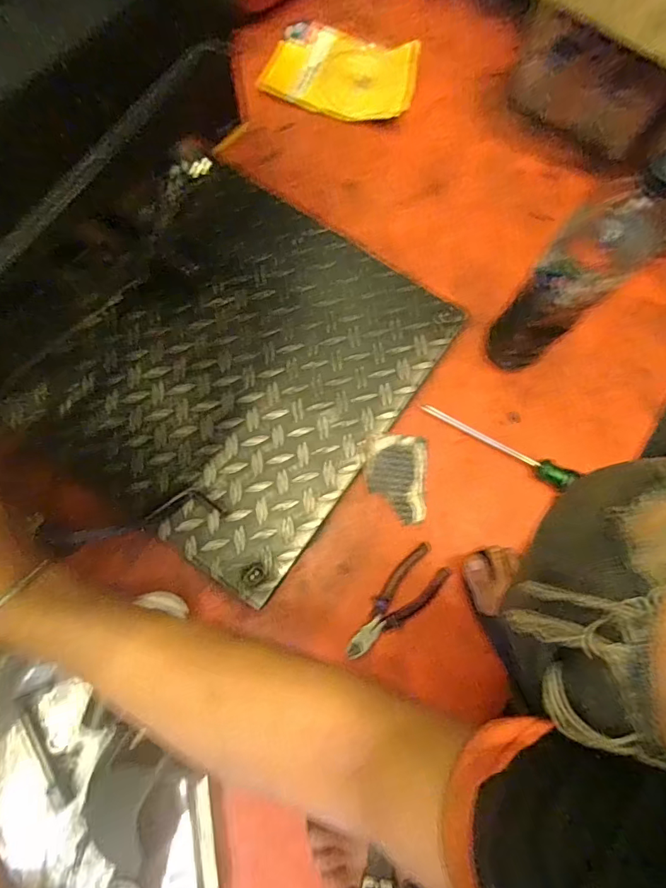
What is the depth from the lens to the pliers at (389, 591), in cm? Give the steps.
Opposite edges: (438, 569), (358, 659)
True size parallel to the image plane ≈ 14.6 cm
Size in the image = sqrt((438 - 358)^2 + (659 - 569)^2) = 120 px
Focal length ≈ 450 px
Distance from the camera = focal length * true size / size in the image = 450 * 14.6 / 120 = 54.8 cm
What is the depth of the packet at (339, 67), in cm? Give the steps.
Opposite edges: (266, 63), (415, 91)
True size parallel to the image plane ≈ 25.6 cm
Size in the image = sqrt((415 - 266)^2 + (91 - 63)^2) = 152 px
Distance from the camera = focal length * true size / size in the image = 450 * 25.6 / 152 = 75.8 cm
